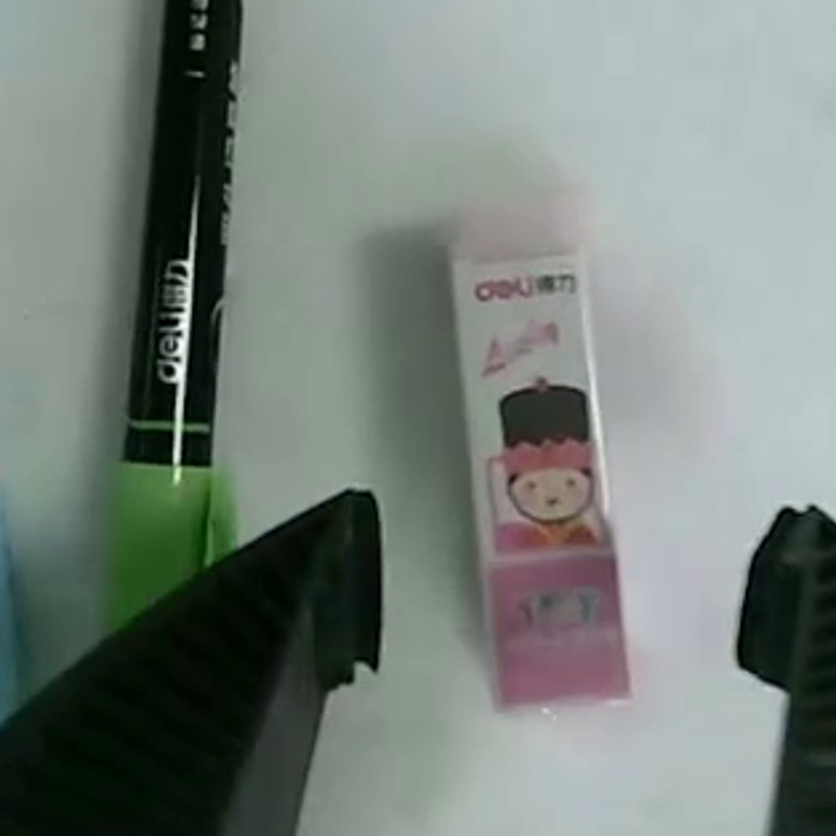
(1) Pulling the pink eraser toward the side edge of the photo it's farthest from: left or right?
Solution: left
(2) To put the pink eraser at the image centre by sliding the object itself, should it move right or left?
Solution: left
